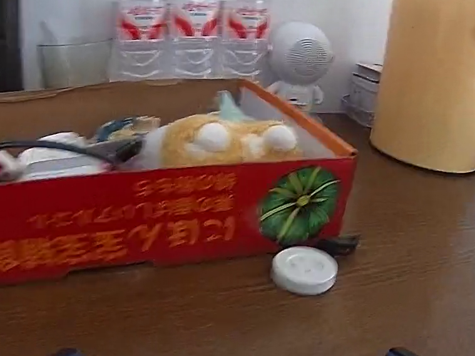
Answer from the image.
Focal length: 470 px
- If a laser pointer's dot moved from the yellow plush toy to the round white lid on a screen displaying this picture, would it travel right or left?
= right
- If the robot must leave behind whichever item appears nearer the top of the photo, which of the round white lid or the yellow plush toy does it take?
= the round white lid
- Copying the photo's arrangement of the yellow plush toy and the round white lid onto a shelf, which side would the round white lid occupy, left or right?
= right
